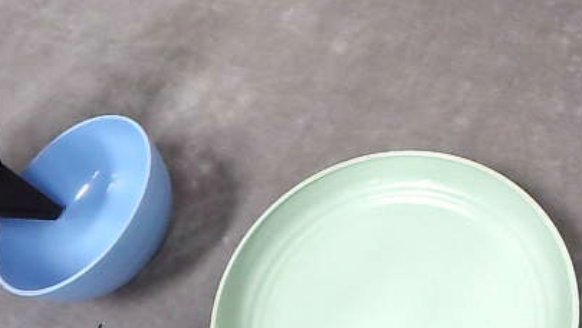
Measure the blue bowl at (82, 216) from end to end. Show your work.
Physical size ≈ 13.8 cm
Endpoints: (44, 297), (136, 122)
Apparent size = √((136 − 44)² + (297 − 122)²) = 198 px
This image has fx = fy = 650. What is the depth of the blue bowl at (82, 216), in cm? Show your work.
Depth = focal length × physical size / apparent size = 650 × 13.8 / 198 = 45.3 cm
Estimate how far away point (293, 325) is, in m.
0.38
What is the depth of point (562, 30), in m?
0.43
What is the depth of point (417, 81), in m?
0.45
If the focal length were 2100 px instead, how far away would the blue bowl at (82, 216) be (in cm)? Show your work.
Depth = focal length × physical size / apparent size = 2100 × 13.8 / 198 = 146.4 cm
